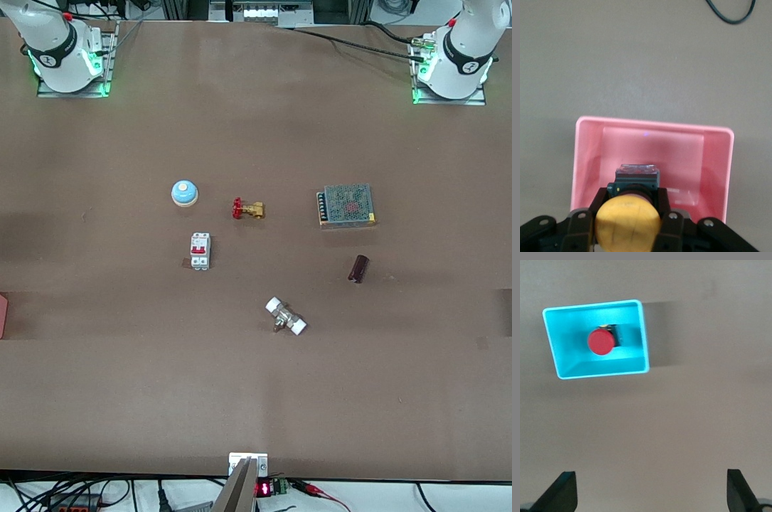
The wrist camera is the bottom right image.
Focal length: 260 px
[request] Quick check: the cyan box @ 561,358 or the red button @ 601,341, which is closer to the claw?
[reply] red button
